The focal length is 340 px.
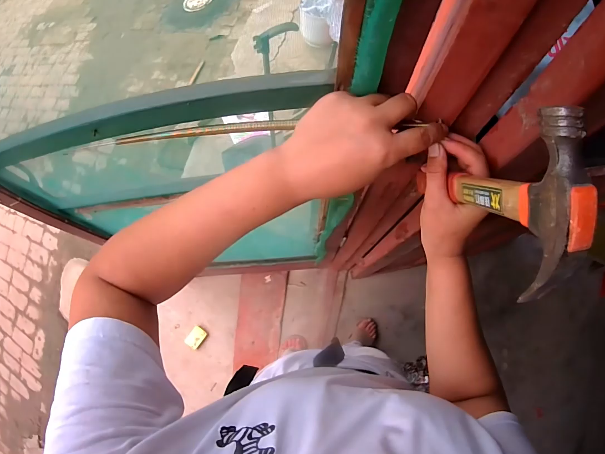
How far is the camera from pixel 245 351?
141.2 centimetres

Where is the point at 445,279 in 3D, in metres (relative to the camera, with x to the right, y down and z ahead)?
(0.149, 0.055, 0.331)

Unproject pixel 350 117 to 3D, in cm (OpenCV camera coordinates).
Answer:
(3.6, -8.2, 24.5)

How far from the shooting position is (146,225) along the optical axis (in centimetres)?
27.5

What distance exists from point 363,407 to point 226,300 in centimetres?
135.0

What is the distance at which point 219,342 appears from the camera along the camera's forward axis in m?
1.46

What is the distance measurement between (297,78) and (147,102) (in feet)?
0.47

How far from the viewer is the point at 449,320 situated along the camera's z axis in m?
0.33

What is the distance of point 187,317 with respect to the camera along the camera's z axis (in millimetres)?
1499

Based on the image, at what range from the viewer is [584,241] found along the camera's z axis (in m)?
0.12

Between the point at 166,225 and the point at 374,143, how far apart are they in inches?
7.08

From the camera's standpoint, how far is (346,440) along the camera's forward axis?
201 mm

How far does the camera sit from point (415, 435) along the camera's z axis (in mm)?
207

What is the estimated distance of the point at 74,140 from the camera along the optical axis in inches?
11.85

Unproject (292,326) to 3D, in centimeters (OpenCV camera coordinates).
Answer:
(-4.7, 44.6, 148.3)

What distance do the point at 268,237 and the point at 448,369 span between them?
719 millimetres
